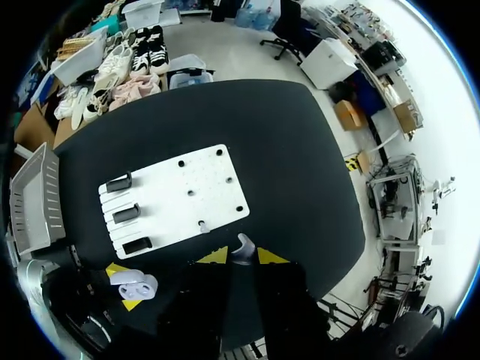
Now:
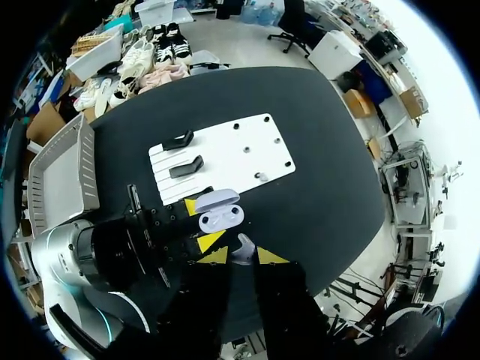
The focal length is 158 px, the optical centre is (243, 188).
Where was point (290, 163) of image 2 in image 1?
[242, 207]
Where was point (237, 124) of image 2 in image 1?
[182, 162]
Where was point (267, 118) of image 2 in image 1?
[220, 152]
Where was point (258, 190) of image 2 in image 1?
[202, 238]
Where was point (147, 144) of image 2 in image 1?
[100, 178]
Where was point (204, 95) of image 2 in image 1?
[155, 123]
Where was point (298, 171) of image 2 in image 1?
[252, 215]
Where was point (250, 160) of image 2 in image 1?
[193, 206]
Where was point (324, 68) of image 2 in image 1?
[316, 77]
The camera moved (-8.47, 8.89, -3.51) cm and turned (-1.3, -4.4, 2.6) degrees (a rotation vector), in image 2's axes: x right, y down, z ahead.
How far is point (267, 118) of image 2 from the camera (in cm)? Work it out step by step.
Same point in image 1: (220, 152)
Lens distortion: too large to triangulate
Estimated depth ≈ 35.1 cm
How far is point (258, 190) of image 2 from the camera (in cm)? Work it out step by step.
Same point in image 1: (202, 238)
Lens distortion: small
Without the rotation = (202, 238) rotated by (1.3, 4.4, -2.6) degrees = (217, 235)
Parallax in y = 235 - 190 = 45 px
Pixels from centre = 235 - 188 = 47 px
Depth = (focal length * move down - pixels from centre * move ahead) / parallax = (158 * 8.89 - 47 * (-3.51)) / 45 = (1404.62 - (-164.97)) / 45 = 1569.59 / 45 = 34.9 cm
